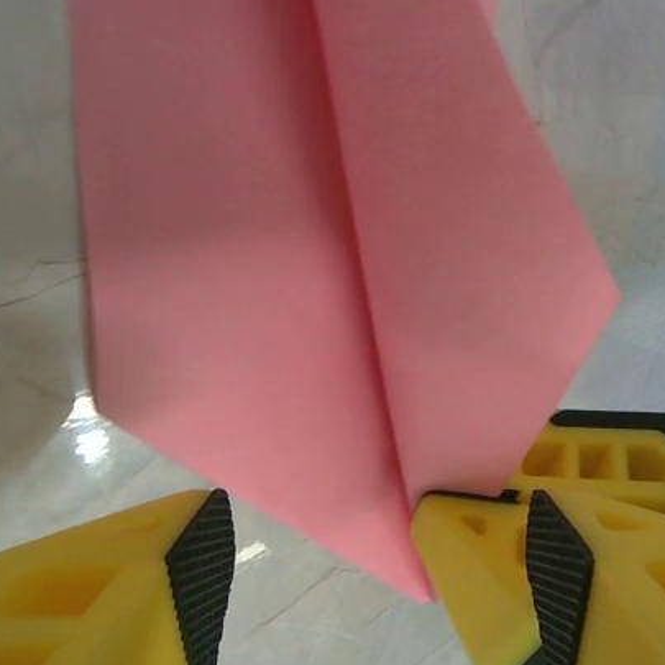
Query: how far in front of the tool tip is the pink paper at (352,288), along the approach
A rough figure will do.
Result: ~5cm.
